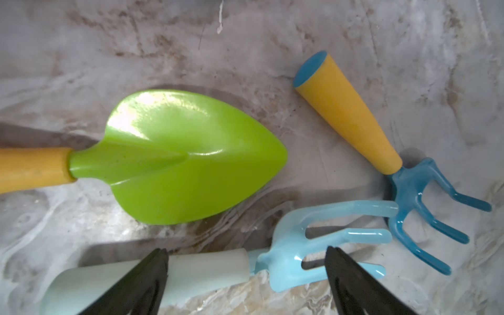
Q: Are the fingertips left or right of the blue fork @ (408, 185) from this viewpoint? Format: JSON
A: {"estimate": "left"}
Q: Which way, up or down in the image, would the green trowel @ (177, 158) have to slide to end up at the light-blue rake @ (294, 253)? Format: JSON
A: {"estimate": "down"}
Q: In the image, to move the blue fork @ (408, 185) to the light-blue rake @ (294, 253), is the direction down or up? Format: JSON
A: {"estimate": "down"}
Q: To avoid the light-blue rake @ (294, 253), does the gripper go right or left? Format: JSON
A: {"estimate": "left"}
